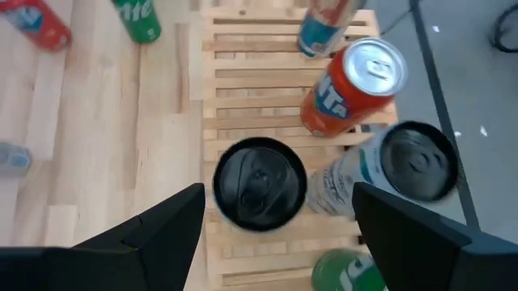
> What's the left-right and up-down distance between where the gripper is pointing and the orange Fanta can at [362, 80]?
It needs 7.6 cm to the right and 3.2 cm up.
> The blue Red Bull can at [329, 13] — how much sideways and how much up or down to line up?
Move 6.6 cm to the right and 9.2 cm up.
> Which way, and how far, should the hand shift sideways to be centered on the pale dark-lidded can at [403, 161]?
Should be 8.2 cm to the right.
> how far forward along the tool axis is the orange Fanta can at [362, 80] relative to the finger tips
Looks like 12.8 cm.
